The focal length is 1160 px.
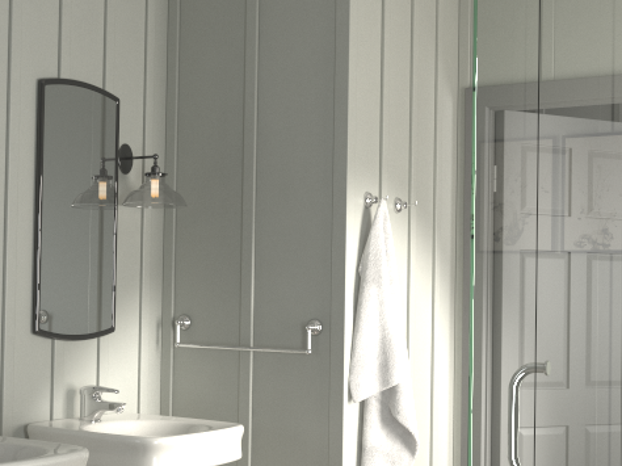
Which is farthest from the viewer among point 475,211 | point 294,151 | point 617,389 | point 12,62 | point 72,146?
point 294,151

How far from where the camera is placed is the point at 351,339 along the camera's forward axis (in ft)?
13.2

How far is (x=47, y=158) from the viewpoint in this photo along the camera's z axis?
374cm

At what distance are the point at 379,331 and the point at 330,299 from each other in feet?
0.67

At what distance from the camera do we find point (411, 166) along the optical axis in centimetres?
448

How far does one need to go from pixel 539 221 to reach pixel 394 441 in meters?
2.44

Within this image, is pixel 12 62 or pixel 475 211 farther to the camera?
pixel 12 62

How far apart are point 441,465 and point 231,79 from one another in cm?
177

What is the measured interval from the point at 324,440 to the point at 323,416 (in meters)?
0.08

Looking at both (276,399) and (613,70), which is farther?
(276,399)

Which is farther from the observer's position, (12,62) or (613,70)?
(12,62)

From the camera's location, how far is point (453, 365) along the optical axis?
4.86m

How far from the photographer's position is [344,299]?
157 inches

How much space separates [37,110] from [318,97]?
98 centimetres

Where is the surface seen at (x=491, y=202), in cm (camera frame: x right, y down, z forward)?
(27, -5, 181)

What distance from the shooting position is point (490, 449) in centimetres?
179

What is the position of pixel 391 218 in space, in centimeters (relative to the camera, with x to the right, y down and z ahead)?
(29, -5, 434)

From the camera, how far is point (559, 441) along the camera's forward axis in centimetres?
174

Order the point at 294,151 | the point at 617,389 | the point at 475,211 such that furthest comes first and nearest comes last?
the point at 294,151 → the point at 475,211 → the point at 617,389

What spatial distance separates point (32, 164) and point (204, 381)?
1068 mm

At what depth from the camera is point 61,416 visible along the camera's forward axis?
3786 mm

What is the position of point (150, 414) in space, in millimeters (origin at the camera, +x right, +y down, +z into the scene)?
(-595, 672, 4254)

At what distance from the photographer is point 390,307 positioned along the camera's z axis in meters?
4.04
